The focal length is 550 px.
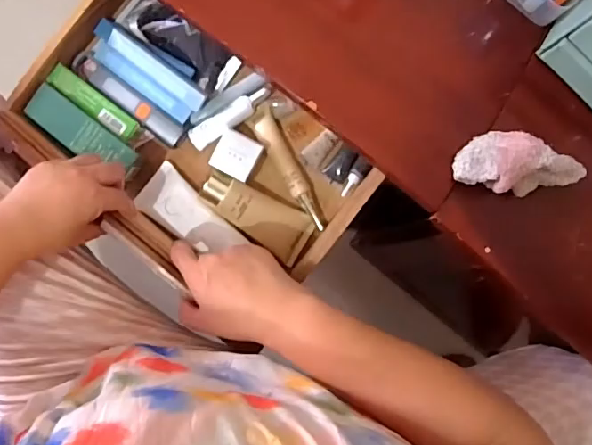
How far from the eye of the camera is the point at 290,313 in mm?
450

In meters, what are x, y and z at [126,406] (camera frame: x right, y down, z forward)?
(-0.100, 0.114, 0.309)

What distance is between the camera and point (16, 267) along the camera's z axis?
413 millimetres

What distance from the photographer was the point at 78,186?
1.480 feet

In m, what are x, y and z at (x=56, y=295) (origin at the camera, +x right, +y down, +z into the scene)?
(-0.221, 0.072, 0.474)

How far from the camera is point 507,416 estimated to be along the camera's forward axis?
0.394 metres

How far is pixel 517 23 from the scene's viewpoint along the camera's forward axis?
628mm

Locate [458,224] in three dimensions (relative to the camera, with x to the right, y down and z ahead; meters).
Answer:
(0.151, 0.004, 0.493)

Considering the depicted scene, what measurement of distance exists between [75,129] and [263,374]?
1.039ft

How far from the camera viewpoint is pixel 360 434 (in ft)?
1.121

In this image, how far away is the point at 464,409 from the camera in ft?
1.318

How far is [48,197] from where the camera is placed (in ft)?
1.417

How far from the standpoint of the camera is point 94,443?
10.83 inches
